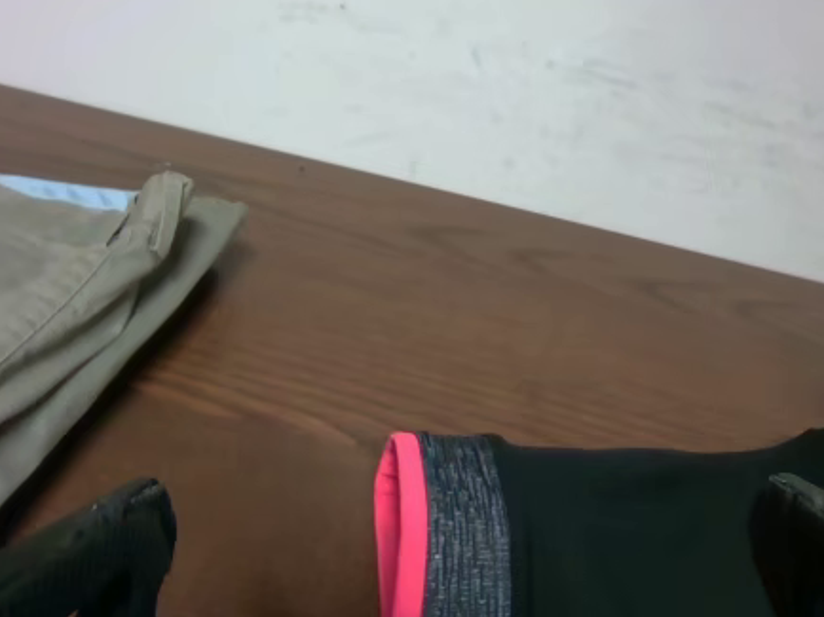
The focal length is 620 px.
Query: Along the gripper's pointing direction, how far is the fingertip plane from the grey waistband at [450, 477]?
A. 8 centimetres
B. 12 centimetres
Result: B.
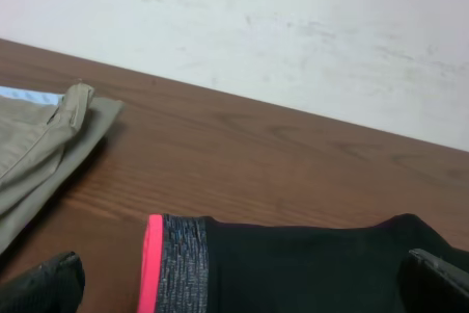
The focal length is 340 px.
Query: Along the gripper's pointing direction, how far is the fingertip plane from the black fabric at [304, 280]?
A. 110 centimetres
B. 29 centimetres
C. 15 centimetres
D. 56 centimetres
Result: C.
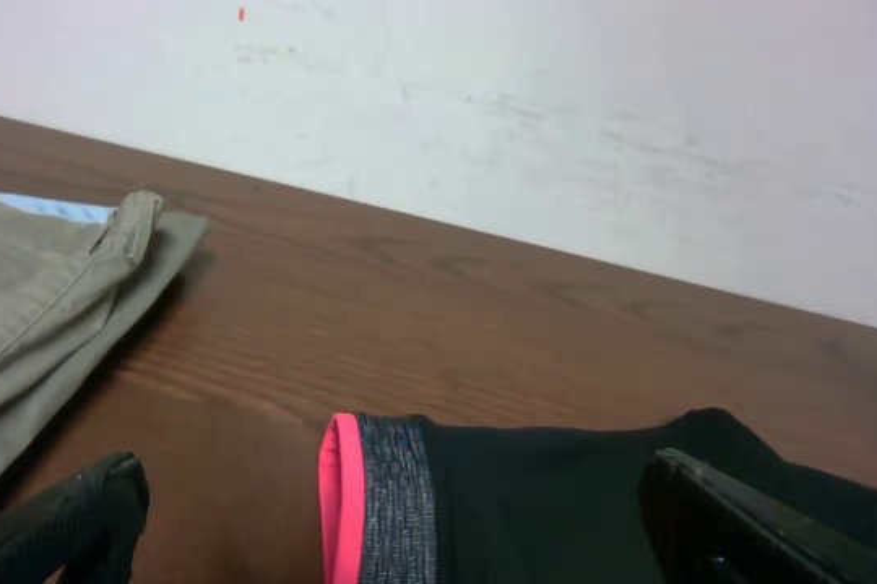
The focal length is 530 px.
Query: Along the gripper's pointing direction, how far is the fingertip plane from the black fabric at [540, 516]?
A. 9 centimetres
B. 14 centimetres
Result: B.
